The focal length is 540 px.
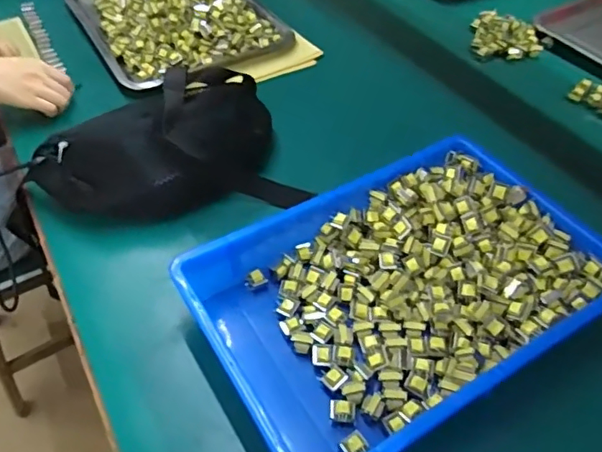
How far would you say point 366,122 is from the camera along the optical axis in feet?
2.956

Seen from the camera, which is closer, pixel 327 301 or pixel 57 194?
pixel 327 301

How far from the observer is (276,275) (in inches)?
21.46

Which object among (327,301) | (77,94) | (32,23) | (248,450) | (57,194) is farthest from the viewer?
(32,23)

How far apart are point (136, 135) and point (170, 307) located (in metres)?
0.194

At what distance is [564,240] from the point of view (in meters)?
0.526

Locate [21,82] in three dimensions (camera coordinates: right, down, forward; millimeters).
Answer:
(-352, -180, 676)

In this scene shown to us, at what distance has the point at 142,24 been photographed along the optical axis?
81.9 centimetres

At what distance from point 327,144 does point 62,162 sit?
47.4 centimetres

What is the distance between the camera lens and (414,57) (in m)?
0.874

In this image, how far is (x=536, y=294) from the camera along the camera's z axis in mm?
505

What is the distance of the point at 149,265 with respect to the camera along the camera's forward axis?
1.871ft

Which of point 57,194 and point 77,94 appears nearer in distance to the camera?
point 57,194

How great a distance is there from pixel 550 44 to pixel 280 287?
0.627 m

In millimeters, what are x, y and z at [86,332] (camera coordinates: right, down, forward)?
(-205, 101, 519)

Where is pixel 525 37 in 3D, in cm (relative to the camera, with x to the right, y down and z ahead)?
(35.4, -29.7, 85.6)

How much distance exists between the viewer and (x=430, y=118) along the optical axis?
858 millimetres

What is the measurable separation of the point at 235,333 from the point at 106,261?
0.167m

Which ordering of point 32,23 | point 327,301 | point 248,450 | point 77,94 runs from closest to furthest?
point 248,450
point 327,301
point 77,94
point 32,23

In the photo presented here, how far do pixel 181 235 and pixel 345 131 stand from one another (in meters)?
0.420

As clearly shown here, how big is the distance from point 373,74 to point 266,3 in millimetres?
250

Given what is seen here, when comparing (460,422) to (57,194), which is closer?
(460,422)

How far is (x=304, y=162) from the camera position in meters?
0.954
